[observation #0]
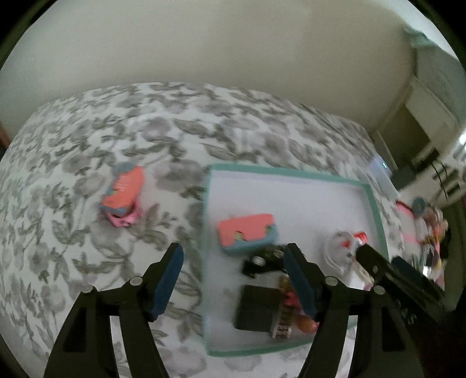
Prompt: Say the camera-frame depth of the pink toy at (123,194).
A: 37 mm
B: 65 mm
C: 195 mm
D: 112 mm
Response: C

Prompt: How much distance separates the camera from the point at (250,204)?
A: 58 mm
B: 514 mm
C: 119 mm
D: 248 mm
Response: D

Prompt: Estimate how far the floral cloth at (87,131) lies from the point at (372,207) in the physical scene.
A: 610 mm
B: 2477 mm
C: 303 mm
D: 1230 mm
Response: A

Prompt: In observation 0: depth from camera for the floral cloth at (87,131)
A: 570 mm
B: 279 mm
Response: B

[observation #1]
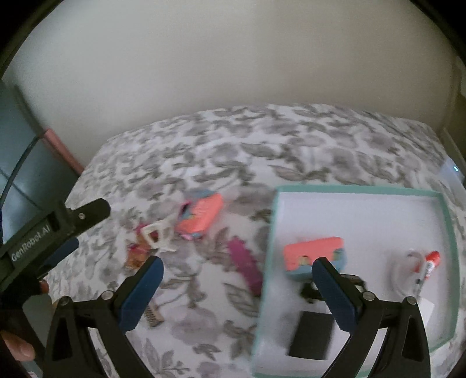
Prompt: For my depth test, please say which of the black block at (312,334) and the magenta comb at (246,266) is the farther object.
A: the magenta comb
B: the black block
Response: A

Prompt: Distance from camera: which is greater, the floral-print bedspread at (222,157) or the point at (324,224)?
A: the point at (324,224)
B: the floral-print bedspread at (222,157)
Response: B

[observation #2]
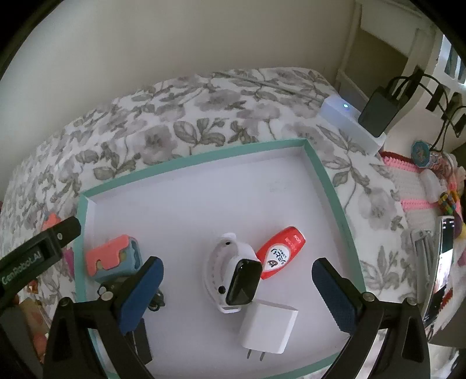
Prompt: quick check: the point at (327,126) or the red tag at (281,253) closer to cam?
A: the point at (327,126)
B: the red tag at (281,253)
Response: B

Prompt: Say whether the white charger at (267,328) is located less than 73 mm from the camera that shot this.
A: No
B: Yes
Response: A

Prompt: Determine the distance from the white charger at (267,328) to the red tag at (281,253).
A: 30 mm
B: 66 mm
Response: B

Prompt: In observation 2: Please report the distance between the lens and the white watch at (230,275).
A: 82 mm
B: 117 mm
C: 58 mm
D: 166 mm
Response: B

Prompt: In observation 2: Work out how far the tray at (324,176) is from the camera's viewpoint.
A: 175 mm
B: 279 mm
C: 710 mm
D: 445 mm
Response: A

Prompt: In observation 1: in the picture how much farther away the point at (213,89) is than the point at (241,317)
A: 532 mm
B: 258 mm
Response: B

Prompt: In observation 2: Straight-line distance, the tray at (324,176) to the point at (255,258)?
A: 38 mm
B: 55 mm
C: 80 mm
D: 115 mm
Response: D

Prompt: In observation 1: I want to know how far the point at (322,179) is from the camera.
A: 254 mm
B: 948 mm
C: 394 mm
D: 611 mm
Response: A

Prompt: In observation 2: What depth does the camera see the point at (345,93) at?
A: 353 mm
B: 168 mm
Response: A

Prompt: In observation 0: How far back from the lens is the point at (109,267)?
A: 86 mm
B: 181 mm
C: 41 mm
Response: B

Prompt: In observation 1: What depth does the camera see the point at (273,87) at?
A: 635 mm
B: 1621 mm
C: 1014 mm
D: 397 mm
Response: D

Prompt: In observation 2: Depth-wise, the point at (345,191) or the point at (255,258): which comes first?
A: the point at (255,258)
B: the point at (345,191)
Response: A

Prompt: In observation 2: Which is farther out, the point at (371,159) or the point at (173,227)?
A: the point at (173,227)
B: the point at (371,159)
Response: B

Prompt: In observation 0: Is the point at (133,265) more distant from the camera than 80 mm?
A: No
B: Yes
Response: B

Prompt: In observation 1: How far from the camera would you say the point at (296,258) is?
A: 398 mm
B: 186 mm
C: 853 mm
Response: B

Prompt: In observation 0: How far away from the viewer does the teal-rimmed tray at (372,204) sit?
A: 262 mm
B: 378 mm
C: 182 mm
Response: A

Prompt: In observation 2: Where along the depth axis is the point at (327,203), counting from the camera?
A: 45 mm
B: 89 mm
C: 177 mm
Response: C

